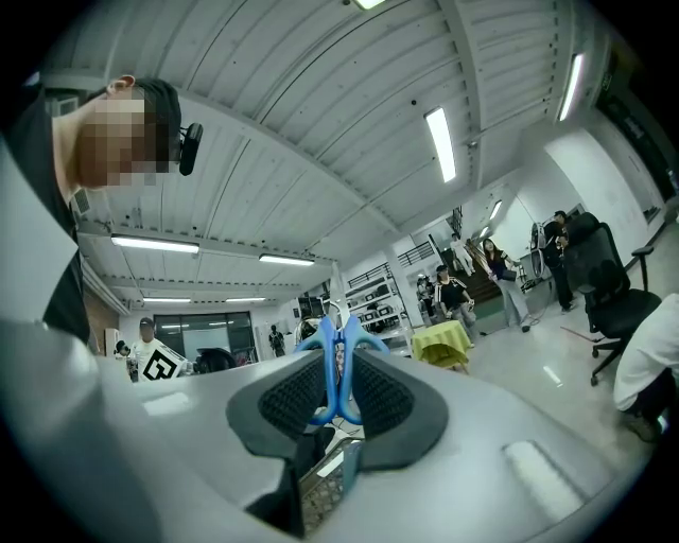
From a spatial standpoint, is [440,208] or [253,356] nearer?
[440,208]

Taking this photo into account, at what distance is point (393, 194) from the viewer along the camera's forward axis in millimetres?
2509

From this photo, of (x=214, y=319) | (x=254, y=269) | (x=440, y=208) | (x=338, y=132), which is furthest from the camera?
(x=214, y=319)

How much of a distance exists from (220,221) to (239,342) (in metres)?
4.552

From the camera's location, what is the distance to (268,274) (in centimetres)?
400.2

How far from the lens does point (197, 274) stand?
9.402 ft

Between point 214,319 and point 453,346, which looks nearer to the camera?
point 453,346

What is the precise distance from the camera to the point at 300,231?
2830 mm

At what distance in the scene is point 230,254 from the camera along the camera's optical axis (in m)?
2.405

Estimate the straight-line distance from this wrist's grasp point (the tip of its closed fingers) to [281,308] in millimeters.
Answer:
6014

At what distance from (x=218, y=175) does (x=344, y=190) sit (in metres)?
1.516

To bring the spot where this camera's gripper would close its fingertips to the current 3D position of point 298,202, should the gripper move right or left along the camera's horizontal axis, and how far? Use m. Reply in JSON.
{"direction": "left", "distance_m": 0.556}

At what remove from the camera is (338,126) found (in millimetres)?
1294

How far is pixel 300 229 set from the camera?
9.060 feet

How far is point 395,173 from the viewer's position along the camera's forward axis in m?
2.067

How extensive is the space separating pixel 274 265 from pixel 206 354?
326.8cm

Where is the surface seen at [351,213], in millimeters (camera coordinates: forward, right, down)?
(2668, 238, -1007)

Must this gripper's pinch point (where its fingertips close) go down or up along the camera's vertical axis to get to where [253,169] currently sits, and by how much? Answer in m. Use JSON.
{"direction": "up", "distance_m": 1.181}

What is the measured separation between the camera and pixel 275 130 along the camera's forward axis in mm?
1165

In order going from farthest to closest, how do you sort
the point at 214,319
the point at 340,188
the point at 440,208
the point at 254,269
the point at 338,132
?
the point at 214,319
the point at 254,269
the point at 440,208
the point at 340,188
the point at 338,132

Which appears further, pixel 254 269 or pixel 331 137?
pixel 254 269

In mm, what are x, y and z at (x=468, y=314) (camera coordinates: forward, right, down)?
(2217, 2204, 723)

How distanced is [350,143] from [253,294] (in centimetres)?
437.2

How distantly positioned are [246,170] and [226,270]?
2.539 m

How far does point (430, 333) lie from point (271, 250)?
9.863 ft

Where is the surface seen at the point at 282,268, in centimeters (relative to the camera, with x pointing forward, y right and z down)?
(400.9, -142.8, -7.5)

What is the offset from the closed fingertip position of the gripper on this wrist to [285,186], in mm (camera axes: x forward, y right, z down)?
(1720, -650, -1136)
